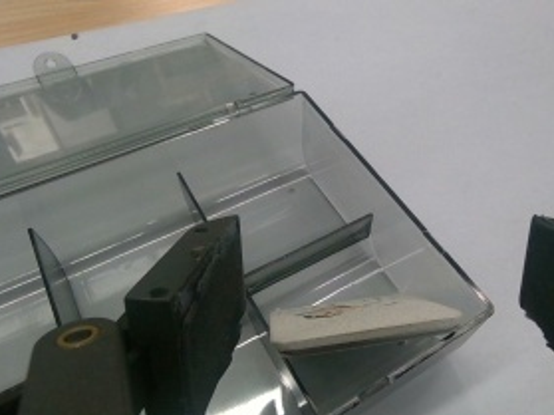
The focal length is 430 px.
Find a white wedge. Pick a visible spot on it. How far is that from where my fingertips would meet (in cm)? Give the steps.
Where the fingertips would meet: pixel (378, 246), depth ~ 11.2 cm
White wedge: pixel (366, 322), depth ~ 13.0 cm
Ahead = object depth - fingertip depth = 13.0 - 11.2 = 1.8 cm
Right of the fingertips ~ -0.2 cm
Down from the fingertips ~ 2.3 cm
Total distance = sqrt(ahead**2 + right**2 + down**2) = sqrt(1.8**2 + (-0.2)**2 + 2.3**2) = 2.9 cm
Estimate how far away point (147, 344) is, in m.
0.067
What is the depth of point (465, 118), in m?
0.259
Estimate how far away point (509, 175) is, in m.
0.234
